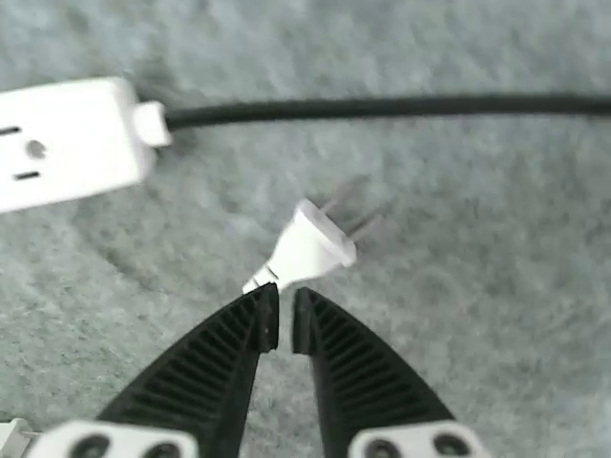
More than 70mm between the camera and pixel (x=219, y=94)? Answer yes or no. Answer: Yes.
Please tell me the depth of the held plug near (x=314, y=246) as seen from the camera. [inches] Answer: 5.4in.
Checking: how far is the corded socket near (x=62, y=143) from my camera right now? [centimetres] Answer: The corded socket near (x=62, y=143) sits about 11.7cm away.
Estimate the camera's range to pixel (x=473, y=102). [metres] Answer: Pixel (x=473, y=102) sits about 0.125m away.
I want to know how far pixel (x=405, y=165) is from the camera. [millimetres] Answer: 136mm, roughly.
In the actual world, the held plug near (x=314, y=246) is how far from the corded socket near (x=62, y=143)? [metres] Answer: It comes to 0.076m.
